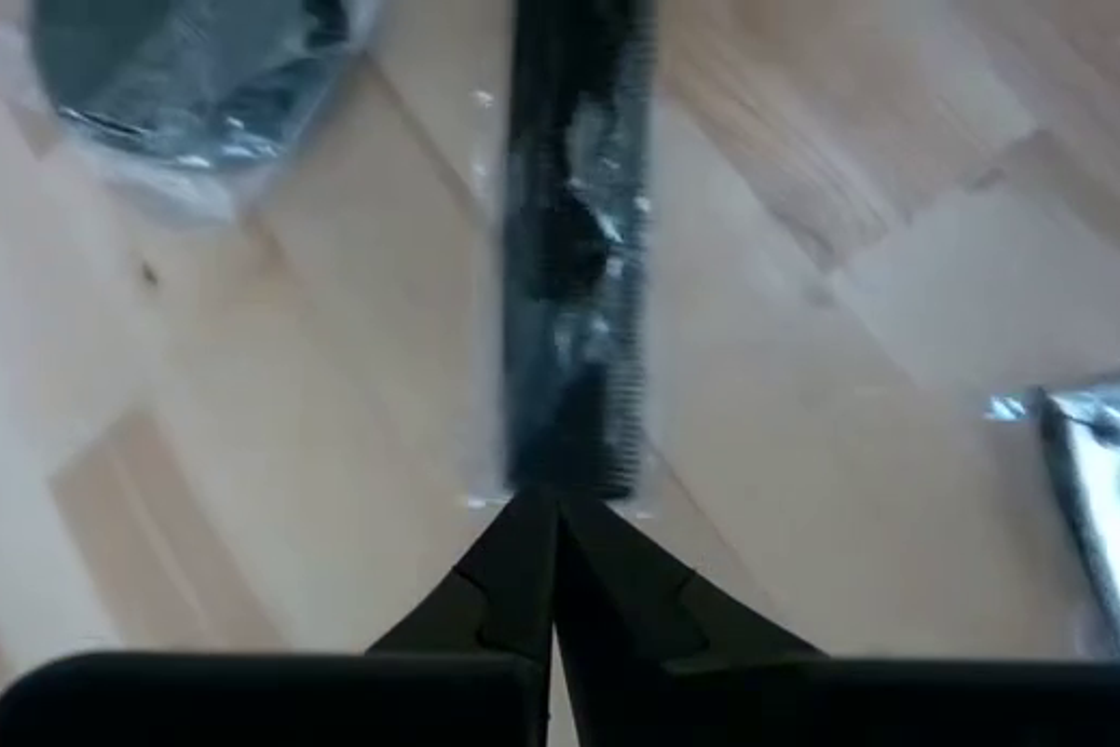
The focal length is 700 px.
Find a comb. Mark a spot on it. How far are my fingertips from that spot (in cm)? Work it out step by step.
Where the fingertips would meet: pixel (552, 509), depth ≈ 10.9 cm
Comb: pixel (583, 39), depth ≈ 14.4 cm
Forward = object depth - fingertip depth = 14.4 - 10.9 = 3.5 cm
Right of the fingertips ≈ 1.0 cm
Down from the fingertips ≈ -9.1 cm
Total distance = √(forward² + right² + down²) = √(3.5² + 1.0² + (-9.1)²) = 9.8 cm
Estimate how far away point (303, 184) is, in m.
0.163
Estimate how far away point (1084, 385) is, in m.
0.117
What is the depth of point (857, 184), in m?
0.129
